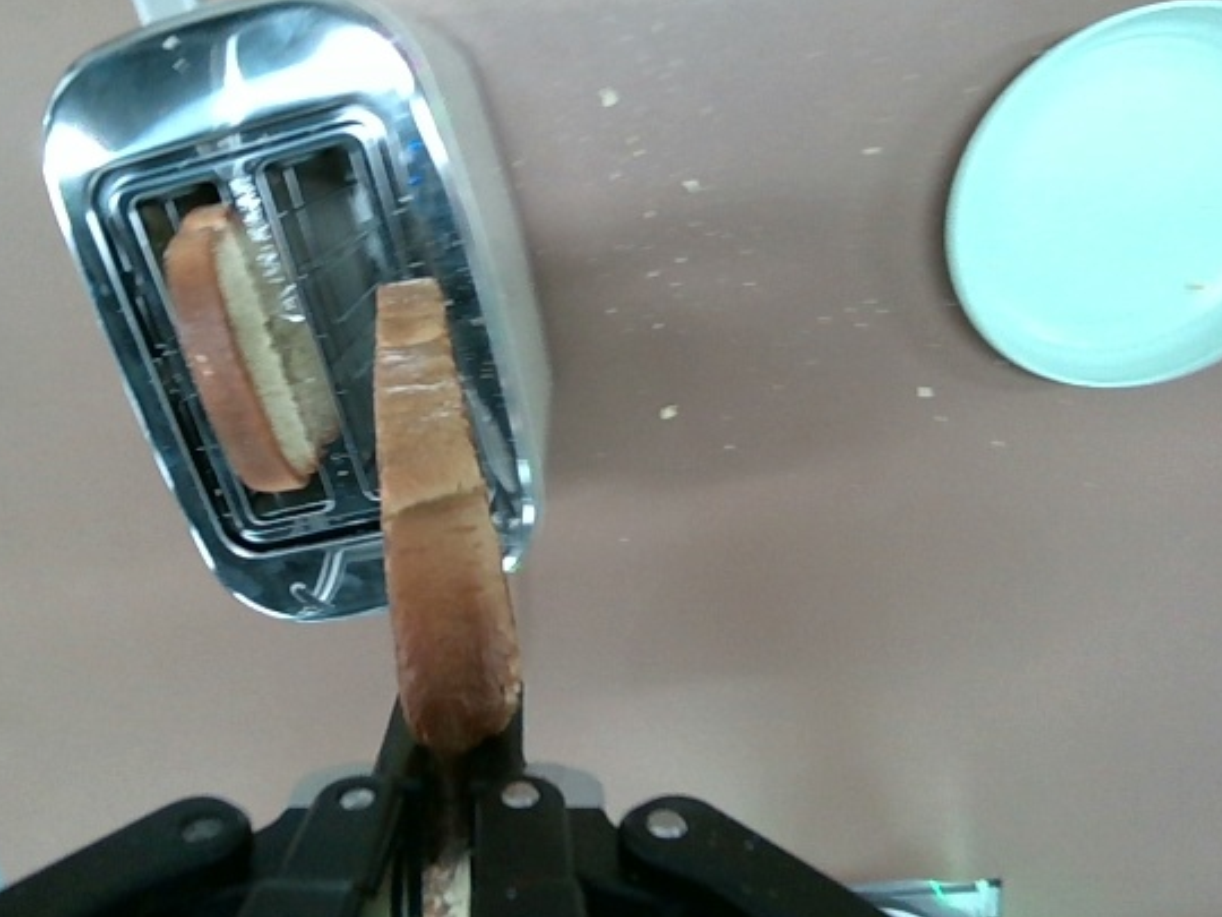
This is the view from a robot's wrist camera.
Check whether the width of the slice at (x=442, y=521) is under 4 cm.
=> yes
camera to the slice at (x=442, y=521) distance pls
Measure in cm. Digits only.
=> 14.5
